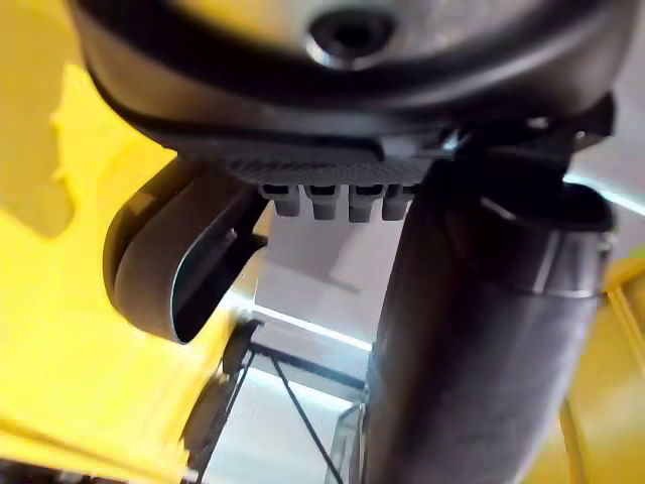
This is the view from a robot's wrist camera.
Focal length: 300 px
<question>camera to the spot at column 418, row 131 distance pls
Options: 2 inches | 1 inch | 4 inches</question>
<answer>2 inches</answer>
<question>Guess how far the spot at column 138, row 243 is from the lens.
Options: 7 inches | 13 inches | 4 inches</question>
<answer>7 inches</answer>
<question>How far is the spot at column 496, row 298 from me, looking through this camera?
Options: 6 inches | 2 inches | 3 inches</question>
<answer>2 inches</answer>
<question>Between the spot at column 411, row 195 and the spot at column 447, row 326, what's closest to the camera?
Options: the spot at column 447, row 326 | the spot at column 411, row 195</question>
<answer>the spot at column 447, row 326</answer>
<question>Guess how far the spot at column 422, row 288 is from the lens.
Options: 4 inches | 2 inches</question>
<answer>2 inches</answer>
